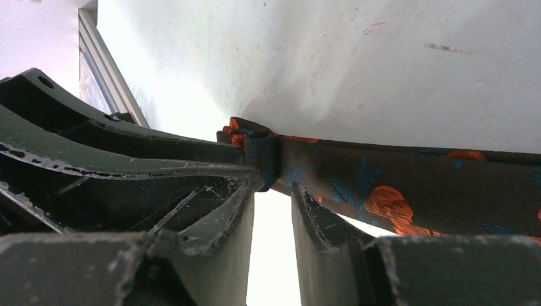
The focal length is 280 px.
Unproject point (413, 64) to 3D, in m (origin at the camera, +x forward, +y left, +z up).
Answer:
(0.118, -0.061, 0.038)

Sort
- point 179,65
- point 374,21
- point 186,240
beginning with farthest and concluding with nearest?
point 179,65
point 374,21
point 186,240

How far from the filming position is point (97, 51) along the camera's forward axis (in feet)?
1.362

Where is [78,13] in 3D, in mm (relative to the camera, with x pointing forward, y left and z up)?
(444, 318, 229)

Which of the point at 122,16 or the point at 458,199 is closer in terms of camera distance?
the point at 458,199

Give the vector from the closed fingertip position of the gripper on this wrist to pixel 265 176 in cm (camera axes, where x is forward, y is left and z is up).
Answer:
(2.2, 0.4, 0.4)

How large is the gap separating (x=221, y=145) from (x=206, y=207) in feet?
0.126

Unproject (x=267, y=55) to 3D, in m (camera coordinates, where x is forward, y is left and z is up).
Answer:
(0.176, 0.003, 0.063)

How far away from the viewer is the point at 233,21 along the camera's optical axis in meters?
0.191

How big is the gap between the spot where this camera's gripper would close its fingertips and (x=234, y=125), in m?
0.067

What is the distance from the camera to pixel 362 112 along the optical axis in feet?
0.457

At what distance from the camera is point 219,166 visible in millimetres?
141

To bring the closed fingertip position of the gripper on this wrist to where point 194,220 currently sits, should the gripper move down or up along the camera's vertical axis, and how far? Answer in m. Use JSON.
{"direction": "down", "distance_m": 0.018}

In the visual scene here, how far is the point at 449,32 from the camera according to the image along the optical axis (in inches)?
4.18

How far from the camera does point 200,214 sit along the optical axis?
14.7cm

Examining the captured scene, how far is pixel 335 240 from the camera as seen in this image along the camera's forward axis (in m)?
0.072

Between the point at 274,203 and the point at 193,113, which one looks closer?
the point at 274,203

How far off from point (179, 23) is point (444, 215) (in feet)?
0.799

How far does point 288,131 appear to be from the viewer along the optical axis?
0.583 ft

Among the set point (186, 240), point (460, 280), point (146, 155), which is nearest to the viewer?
point (460, 280)

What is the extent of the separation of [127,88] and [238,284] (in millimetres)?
363

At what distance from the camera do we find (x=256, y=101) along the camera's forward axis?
192 millimetres

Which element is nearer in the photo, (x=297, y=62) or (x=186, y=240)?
(x=186, y=240)

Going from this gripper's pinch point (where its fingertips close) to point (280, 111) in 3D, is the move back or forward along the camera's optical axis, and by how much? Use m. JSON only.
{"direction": "forward", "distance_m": 0.029}

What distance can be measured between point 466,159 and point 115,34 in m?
0.406

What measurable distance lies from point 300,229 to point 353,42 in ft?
0.308

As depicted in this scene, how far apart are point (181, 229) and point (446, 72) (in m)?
0.143
